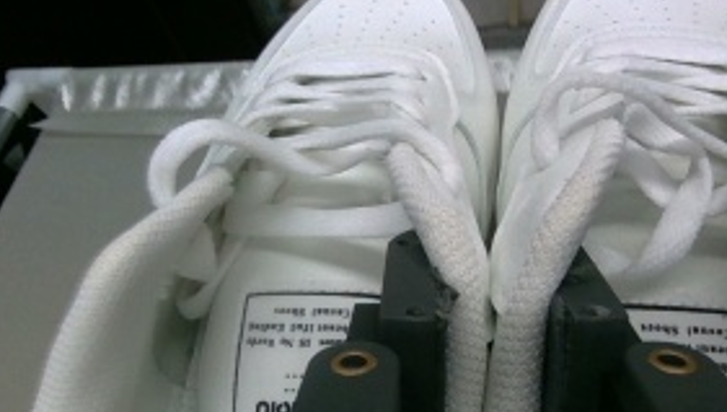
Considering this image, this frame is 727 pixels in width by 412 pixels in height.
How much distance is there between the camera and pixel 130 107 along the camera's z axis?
1.013 feet

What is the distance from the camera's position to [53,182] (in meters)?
0.30

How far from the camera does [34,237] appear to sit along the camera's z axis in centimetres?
28.0

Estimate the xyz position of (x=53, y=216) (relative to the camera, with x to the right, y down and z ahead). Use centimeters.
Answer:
(-14.6, 0.6, 28.5)

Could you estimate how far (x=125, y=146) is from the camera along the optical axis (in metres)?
0.30

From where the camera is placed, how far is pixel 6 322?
0.26 metres

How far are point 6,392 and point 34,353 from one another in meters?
0.02

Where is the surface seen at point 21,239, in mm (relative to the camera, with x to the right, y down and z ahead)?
(-157, 16, 280)

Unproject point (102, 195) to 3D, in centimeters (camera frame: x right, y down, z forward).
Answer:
(-12.4, -0.4, 28.8)

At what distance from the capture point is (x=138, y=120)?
1.003 feet

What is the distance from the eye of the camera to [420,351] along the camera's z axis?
76 mm

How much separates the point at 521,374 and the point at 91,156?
27.7 centimetres

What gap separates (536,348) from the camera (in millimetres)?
80

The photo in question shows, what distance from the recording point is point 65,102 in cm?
31.7
